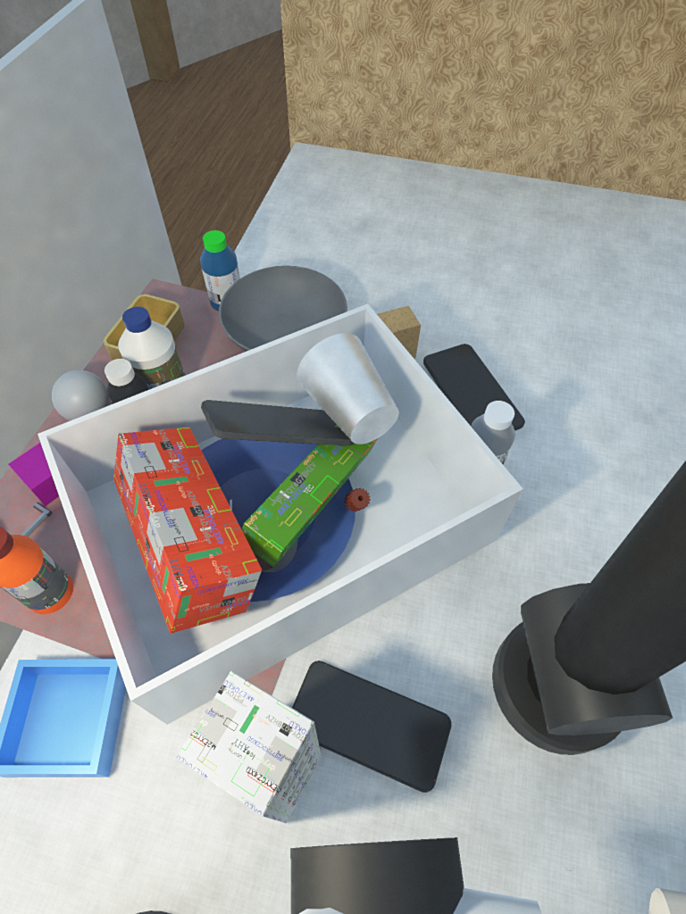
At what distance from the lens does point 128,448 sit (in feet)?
2.005

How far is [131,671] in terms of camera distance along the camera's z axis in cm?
49.2

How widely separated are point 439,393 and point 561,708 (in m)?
0.330

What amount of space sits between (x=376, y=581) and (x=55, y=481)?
1.085 ft

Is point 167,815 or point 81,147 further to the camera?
point 81,147

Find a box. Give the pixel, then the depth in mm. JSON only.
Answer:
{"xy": [254, 748], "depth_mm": 388}

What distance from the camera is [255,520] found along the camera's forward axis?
0.578 m

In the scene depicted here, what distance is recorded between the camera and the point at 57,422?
772mm

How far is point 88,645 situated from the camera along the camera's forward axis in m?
0.616

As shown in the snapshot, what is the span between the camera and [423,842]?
26.9 cm

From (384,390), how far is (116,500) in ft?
1.135

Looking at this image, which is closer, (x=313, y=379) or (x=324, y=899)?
(x=324, y=899)

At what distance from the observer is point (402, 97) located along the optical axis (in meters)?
1.024

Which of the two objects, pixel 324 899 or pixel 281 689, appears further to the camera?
pixel 281 689

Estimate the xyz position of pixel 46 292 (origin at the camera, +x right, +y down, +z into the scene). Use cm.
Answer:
(-53.5, -29.7, 106.4)

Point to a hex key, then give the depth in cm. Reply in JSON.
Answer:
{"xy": [39, 519], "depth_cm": 68.7}

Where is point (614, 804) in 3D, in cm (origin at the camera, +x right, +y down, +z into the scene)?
(24.9, 31.9, 54.2)

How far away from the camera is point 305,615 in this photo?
1.762 ft

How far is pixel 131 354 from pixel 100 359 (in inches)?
6.36
